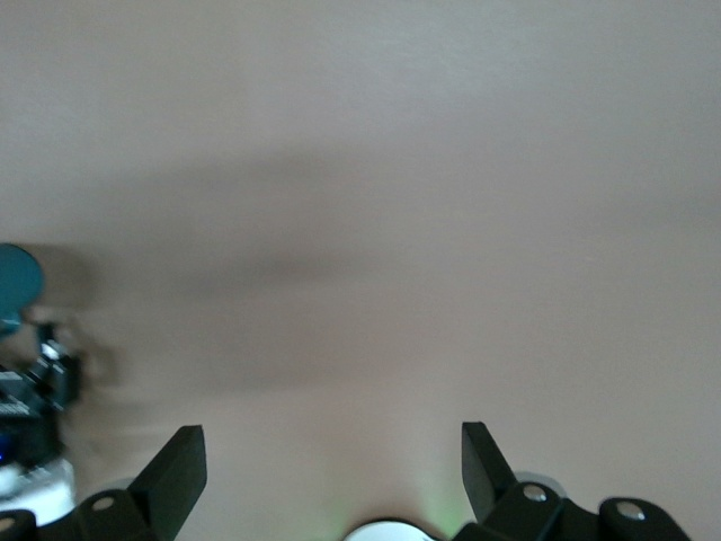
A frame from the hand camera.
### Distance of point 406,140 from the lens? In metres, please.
Estimated at 0.46 meters.

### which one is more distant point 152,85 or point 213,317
Farther: point 213,317

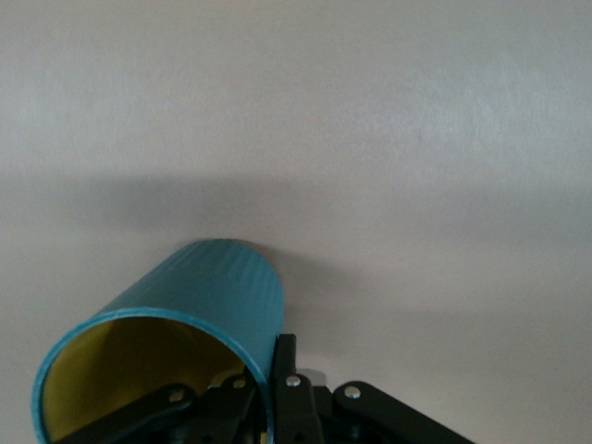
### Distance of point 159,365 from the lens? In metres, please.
Estimated at 0.18 meters.

